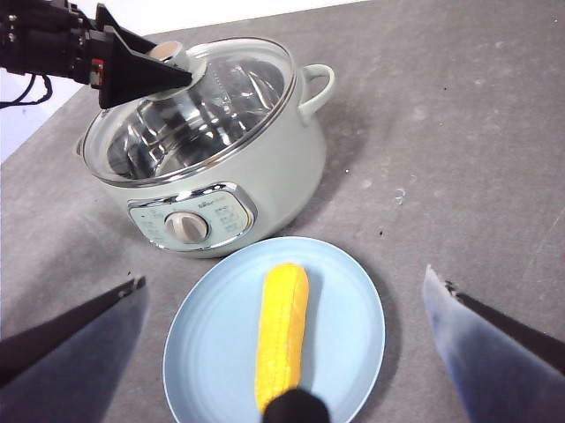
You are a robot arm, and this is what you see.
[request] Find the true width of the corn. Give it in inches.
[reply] 1.4
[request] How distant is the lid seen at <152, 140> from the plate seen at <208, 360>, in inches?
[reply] 10.9
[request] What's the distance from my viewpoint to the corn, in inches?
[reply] 13.9
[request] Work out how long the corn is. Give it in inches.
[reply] 4.5
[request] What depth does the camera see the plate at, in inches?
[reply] 14.5
